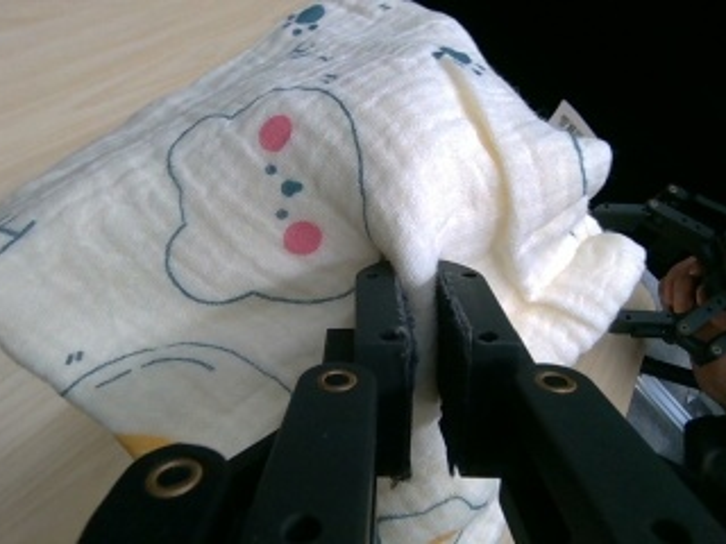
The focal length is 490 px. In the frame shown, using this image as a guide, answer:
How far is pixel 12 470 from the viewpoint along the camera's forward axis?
0.683ft

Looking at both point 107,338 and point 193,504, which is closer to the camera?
point 193,504

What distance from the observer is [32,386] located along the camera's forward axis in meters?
0.224

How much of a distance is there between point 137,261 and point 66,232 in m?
0.015

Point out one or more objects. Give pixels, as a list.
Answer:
- fabric [420,325]

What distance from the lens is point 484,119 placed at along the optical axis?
13.0 centimetres

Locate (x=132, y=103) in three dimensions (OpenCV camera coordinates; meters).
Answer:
(-0.144, -0.106, 0.310)

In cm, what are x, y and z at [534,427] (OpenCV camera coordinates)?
(2.2, 2.0, 6.3)

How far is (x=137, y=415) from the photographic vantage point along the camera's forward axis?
4.24 inches

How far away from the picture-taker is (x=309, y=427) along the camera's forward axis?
0.062m

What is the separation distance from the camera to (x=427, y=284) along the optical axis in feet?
0.368

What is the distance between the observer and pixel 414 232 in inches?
4.33

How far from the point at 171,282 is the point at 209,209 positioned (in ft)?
0.062

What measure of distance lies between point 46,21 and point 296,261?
0.301 meters

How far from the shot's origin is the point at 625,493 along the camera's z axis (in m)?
0.050

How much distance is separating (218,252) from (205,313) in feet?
0.048

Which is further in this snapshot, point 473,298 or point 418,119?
point 418,119

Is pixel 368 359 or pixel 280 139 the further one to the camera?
pixel 280 139
